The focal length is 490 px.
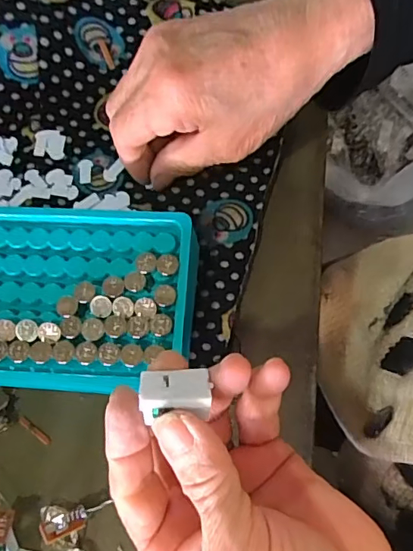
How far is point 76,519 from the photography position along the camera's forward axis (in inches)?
9.04

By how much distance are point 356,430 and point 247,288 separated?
4.34 inches

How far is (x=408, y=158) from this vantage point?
3.172ft

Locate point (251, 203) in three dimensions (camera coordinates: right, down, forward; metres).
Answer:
(0.027, -0.041, 0.308)

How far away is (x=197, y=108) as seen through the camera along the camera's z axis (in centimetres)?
24.8

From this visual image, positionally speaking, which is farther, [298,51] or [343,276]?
[343,276]

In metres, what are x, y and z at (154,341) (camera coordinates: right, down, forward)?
(-0.026, 0.034, 0.242)

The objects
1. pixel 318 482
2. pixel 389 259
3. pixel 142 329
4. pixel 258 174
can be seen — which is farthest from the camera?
pixel 389 259

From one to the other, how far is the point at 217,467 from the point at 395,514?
0.158 meters

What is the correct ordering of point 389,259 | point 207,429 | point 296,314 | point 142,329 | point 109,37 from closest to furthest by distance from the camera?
point 207,429, point 142,329, point 296,314, point 109,37, point 389,259

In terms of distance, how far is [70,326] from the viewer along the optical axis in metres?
0.245

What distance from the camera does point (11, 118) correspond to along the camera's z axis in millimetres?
336

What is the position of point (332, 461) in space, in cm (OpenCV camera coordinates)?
(12.1, 17.9, 44.7)

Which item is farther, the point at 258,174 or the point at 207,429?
the point at 258,174

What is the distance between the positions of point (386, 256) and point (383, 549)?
29.0cm

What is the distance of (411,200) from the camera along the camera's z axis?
97.0 centimetres

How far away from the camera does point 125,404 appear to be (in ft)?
0.570

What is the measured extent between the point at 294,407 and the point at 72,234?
154 millimetres

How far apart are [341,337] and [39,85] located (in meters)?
0.274

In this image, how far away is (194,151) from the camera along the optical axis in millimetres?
280

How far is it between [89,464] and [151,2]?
300mm

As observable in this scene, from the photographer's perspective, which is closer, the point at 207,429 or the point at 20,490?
the point at 207,429

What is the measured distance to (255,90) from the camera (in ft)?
0.826
